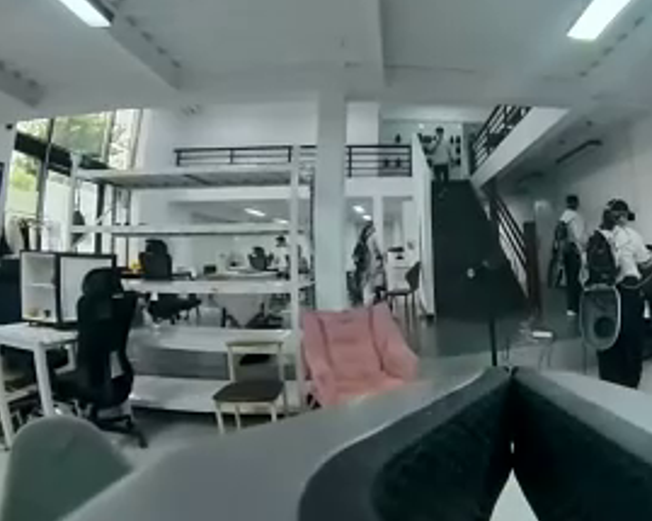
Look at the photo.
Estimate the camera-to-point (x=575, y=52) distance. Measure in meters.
2.23
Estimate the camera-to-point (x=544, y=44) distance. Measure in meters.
2.26
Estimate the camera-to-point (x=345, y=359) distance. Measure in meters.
2.60
